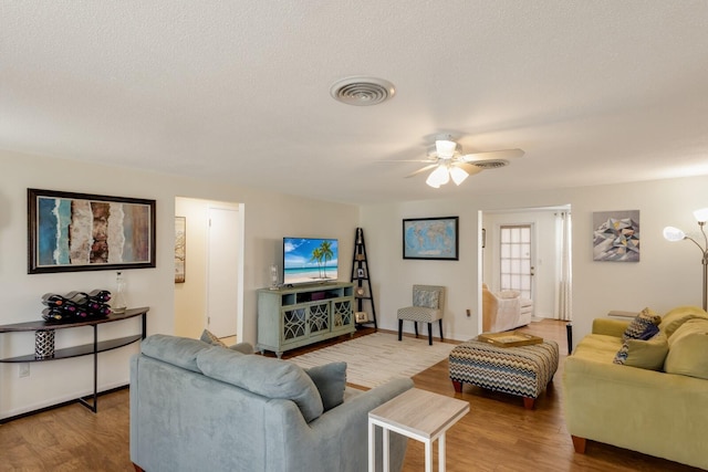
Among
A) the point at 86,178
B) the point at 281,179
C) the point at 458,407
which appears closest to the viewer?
the point at 458,407

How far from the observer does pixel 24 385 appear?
3262mm

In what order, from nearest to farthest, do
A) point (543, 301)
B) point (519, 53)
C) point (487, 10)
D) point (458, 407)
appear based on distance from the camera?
point (487, 10) < point (519, 53) < point (458, 407) < point (543, 301)

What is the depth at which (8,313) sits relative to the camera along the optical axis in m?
3.15

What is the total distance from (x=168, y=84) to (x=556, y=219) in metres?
7.65

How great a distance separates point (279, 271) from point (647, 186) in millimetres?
4673

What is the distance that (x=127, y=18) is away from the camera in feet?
4.35

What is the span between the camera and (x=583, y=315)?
4.89m

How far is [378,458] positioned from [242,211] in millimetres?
3731

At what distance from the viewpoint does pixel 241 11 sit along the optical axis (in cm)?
129

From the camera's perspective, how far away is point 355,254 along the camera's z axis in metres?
6.94

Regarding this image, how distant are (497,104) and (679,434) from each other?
7.52ft

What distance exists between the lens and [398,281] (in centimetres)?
667

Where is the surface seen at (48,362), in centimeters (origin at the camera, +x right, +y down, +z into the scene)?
(-264, 109, 337)

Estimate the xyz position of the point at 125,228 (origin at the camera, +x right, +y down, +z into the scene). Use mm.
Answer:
(-2247, -76, 3834)

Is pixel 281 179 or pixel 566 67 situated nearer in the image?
pixel 566 67

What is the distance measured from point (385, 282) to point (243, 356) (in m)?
4.99

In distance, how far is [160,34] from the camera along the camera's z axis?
1.43 meters

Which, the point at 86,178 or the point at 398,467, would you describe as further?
the point at 86,178

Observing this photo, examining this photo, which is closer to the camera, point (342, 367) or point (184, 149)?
point (342, 367)

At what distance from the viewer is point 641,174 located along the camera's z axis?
13.5ft

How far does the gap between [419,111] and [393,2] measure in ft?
3.27

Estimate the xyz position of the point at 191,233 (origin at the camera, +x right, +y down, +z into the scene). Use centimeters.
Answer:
(-233, -3, 561)
